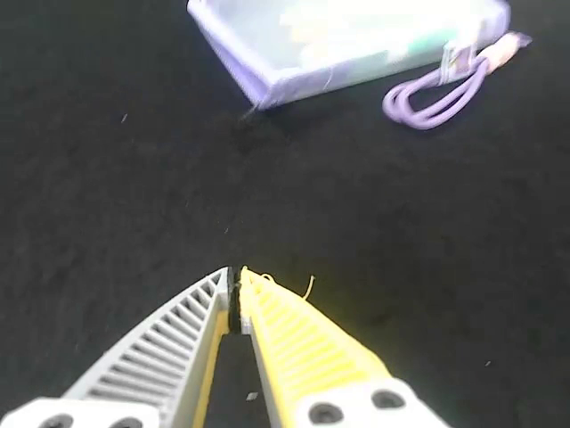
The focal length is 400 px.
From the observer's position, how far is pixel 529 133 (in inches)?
12.86

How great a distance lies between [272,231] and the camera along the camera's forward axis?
0.263 meters

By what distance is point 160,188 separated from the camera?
0.279m

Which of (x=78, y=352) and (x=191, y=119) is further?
(x=191, y=119)

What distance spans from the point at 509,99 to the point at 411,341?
0.248 metres

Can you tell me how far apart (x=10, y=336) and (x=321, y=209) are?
19.5 centimetres

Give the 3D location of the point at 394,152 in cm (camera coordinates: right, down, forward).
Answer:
(8.4, -4.7, 31.0)

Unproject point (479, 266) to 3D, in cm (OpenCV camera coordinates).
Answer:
(12.1, 3.2, 25.2)

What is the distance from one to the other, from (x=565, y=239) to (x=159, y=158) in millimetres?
283

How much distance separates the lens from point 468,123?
331 millimetres

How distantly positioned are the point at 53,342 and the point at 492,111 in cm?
35.8

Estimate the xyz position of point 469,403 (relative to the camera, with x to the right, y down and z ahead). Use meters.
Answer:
(0.093, 0.095, 0.204)

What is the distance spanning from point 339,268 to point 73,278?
157 millimetres

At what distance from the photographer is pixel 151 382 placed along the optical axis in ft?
0.272

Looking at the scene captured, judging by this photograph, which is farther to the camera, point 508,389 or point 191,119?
point 191,119

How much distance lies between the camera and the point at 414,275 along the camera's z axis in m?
0.247

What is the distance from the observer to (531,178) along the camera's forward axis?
297mm

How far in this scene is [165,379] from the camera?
84mm

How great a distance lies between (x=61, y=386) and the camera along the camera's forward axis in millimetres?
201

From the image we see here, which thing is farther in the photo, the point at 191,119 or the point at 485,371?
the point at 191,119
